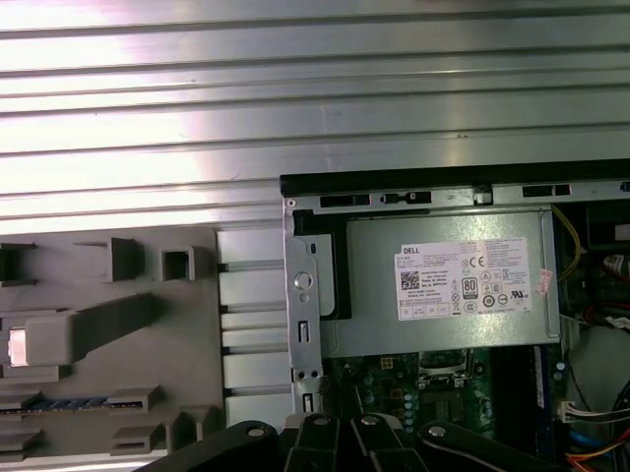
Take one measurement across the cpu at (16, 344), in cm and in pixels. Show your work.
Physical size ≈ 3.4 cm
Edge pixels: (16, 329), (18, 366)
Size in pixels = √((18 − 16)² + (366 − 329)²) = 37 px
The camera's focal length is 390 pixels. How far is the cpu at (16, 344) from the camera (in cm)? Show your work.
Depth = focal length × physical size / size in pixels = 390 × 3.4 / 37 = 35.8 cm
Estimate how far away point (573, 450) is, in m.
0.34
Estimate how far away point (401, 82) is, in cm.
38.6
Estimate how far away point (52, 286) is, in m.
0.37
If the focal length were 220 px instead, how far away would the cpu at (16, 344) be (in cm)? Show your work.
Depth = focal length × physical size / size in pixels = 220 × 3.4 / 37 = 20.2 cm
